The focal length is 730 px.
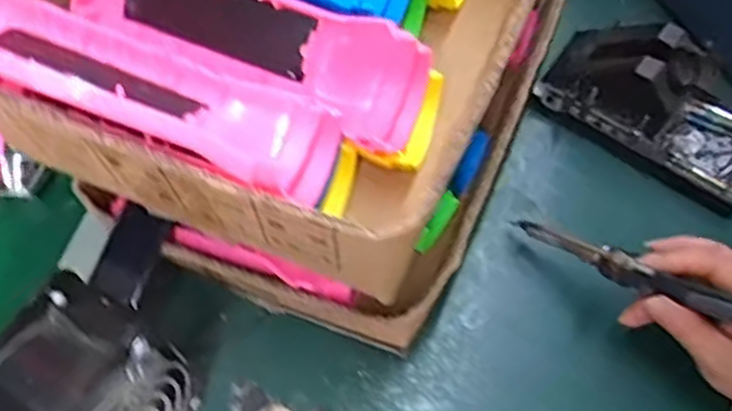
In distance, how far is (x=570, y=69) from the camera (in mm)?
510

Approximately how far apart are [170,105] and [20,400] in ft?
0.46

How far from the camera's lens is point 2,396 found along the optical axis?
0.979 feet

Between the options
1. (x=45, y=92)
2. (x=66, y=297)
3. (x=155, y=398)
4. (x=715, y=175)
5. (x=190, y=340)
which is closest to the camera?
(x=45, y=92)

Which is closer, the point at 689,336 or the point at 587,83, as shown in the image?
the point at 689,336

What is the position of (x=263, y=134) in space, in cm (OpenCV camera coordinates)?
(-4.3, -2.9, 30.8)

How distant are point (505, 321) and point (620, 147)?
148mm

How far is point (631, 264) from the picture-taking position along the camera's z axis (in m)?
0.41

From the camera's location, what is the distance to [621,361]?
484 mm

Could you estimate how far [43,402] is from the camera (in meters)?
0.30

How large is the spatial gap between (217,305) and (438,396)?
154 millimetres

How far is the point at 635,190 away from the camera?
0.51 m

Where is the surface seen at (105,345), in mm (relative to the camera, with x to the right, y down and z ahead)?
(-119, 64, 330)

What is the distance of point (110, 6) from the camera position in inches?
13.73

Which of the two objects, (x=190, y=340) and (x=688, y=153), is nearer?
(x=190, y=340)

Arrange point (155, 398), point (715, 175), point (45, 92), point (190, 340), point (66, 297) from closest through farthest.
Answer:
point (45, 92) < point (66, 297) < point (155, 398) < point (190, 340) < point (715, 175)

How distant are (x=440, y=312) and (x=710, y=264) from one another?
161 mm

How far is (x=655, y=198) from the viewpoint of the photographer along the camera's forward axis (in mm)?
505

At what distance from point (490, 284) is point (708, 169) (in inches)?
6.76

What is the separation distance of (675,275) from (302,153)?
8.91 inches

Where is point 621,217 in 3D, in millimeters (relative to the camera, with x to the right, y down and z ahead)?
(173, 9, 500)

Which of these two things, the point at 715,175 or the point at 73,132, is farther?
the point at 715,175

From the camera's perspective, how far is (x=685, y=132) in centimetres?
51.5
